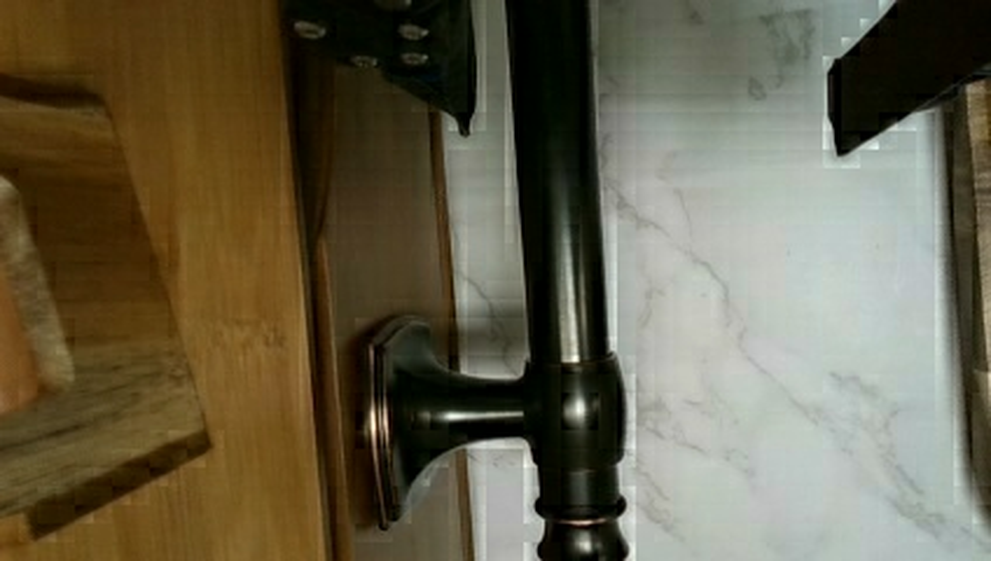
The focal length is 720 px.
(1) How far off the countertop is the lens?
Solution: 10.4 inches
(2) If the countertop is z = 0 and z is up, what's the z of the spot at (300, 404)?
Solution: 5.0 inches
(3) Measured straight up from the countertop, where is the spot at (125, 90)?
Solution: 5.0 inches
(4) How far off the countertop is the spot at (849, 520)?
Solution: 0.0 inches
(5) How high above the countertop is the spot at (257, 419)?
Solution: 5.0 inches
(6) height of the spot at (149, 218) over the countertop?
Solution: 5.0 inches
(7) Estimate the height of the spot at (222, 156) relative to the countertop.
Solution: 5.0 inches
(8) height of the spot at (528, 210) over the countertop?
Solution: 3.2 inches
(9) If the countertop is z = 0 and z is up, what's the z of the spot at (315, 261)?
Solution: 4.7 inches
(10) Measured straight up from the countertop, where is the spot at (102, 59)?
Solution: 5.0 inches
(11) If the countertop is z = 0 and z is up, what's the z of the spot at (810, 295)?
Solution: 0.0 inches
